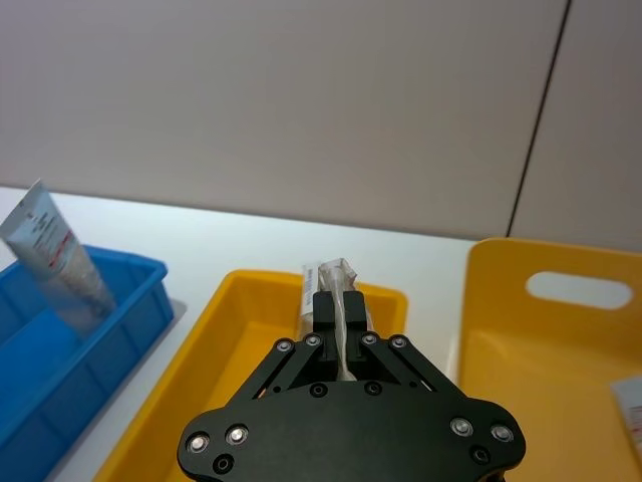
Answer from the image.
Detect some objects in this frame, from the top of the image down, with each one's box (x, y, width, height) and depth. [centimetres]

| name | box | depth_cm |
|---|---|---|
| yellow plastic bin | [458, 239, 184, 243] | 37.2 |
| blue plastic bin | [0, 247, 174, 235] | 30.6 |
| yellow plastic bin | [96, 271, 311, 211] | 41.9 |

